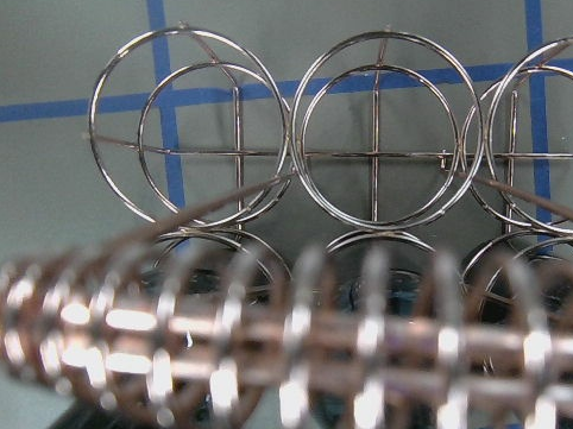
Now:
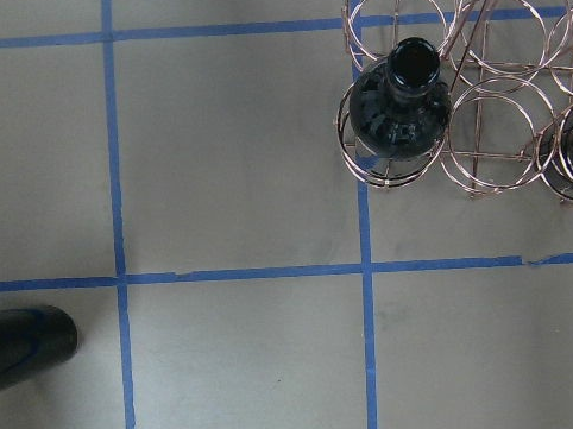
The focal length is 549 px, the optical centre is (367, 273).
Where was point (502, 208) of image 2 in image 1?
hidden
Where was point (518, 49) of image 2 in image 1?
[431, 130]
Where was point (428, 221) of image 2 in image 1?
hidden
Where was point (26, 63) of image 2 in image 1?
out of view
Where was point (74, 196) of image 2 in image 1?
out of view
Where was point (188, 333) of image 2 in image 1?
out of view
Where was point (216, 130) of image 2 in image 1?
out of view
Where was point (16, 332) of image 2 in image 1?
out of view
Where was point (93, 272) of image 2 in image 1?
out of view
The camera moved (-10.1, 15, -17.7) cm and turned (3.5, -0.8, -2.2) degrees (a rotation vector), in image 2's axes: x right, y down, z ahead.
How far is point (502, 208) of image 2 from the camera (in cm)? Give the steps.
Same point in image 1: hidden, so can't triangulate
Depth ~ 54.3 cm
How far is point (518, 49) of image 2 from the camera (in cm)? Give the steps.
Same point in image 1: (431, 130)
Lens distortion: small
Corrected for the turn = (431, 130) rotated by (-3.5, 0.8, 2.2) degrees = (443, 168)
Shift in y = 168 - 49 = 119 px
Pixels from centre = 168 - 273 = -105 px
Depth = (focal length * move down - pixels from centre * move ahead) / shift = (549 * 15 - (-105) * (-17.7)) / 119 = (8235 - 1858.5) / 119 = 6376.5 / 119 = 53.6 cm
